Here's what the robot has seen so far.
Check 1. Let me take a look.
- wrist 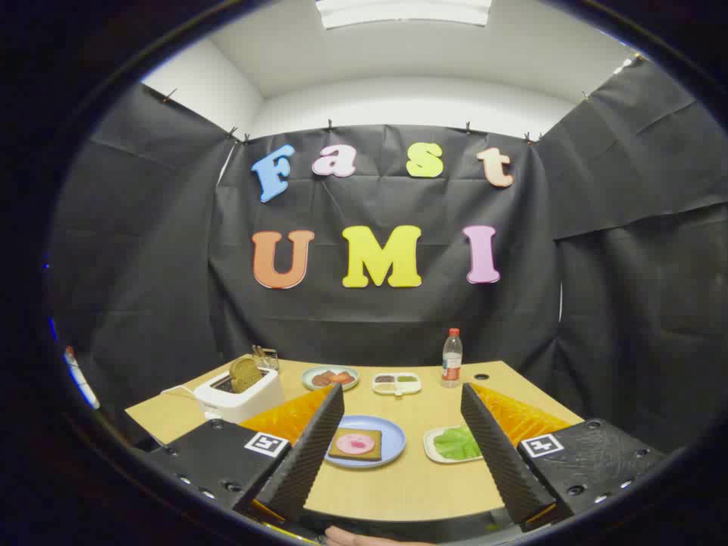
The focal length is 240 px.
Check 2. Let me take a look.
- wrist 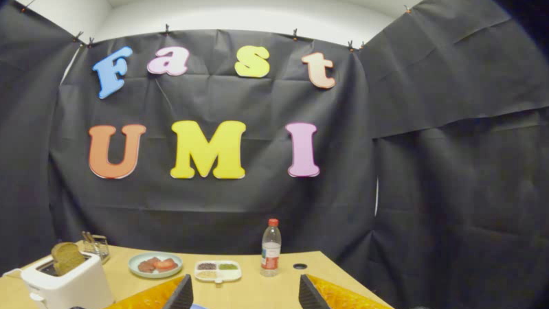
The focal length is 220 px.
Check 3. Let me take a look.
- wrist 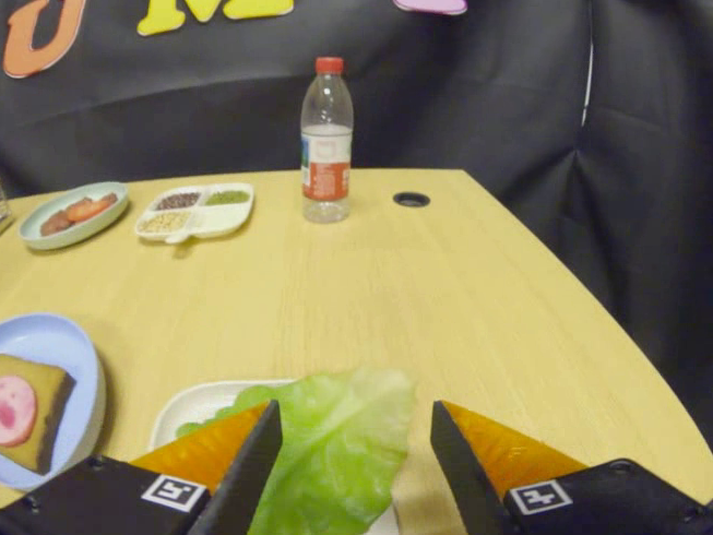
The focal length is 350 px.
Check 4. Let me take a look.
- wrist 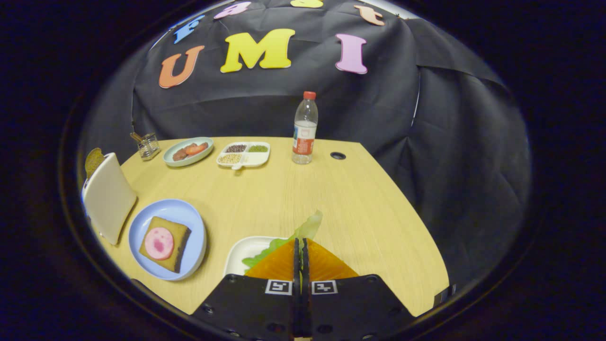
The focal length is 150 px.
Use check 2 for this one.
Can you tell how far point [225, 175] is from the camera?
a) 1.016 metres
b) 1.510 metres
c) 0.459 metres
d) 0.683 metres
a) 1.016 metres
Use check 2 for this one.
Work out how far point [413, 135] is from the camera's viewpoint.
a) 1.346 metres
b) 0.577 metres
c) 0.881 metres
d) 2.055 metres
c) 0.881 metres
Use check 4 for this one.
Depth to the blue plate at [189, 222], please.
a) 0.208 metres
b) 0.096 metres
a) 0.208 metres
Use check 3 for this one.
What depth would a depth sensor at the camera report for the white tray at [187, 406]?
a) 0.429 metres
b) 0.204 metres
b) 0.204 metres
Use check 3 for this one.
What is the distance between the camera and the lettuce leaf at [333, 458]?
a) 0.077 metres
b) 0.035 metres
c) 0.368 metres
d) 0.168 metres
d) 0.168 metres
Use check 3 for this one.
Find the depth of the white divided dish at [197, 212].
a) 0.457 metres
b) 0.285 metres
a) 0.457 metres
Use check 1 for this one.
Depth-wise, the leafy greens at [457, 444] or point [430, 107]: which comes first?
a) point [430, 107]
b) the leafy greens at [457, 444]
b) the leafy greens at [457, 444]
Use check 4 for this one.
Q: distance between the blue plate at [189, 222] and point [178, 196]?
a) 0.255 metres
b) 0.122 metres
b) 0.122 metres
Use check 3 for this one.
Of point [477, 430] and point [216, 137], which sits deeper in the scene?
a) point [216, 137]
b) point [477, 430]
a) point [216, 137]
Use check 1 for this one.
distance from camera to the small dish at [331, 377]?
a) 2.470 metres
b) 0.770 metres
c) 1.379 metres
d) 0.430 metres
b) 0.770 metres
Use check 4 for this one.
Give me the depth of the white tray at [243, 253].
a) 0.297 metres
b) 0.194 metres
b) 0.194 metres
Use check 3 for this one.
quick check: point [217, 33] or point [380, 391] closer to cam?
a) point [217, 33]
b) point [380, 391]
b) point [380, 391]
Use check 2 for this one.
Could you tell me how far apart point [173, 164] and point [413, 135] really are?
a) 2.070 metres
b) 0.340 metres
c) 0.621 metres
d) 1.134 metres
d) 1.134 metres
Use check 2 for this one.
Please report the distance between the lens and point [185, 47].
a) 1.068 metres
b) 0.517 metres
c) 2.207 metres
a) 1.068 metres
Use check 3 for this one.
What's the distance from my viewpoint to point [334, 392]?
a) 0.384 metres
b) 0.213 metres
b) 0.213 metres
